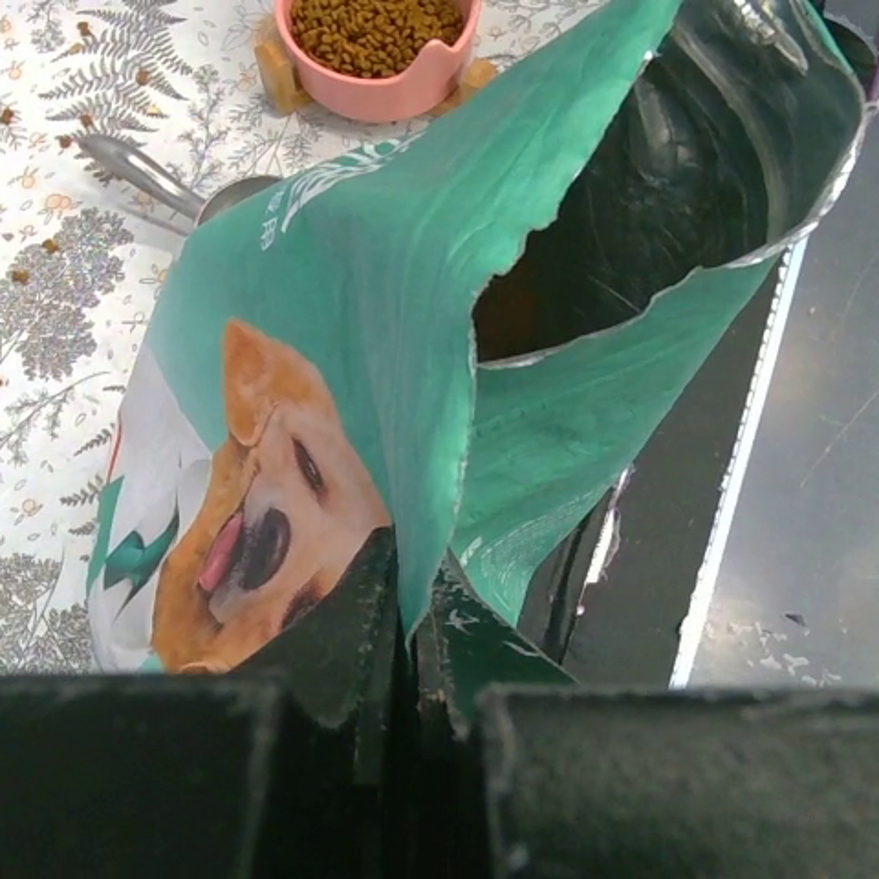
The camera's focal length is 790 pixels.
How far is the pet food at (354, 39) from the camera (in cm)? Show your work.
True size: about 10.4 cm
Edge pixels: (293, 39), (456, 39)
Size in the image = 456 - 293 = 163 px
Distance from the camera = focal length * true size / size in the image = 790 * 10.4 / 163 = 50.4 cm
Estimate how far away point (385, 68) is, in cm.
49.2
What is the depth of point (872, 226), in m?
0.507
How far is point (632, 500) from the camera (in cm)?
45.9
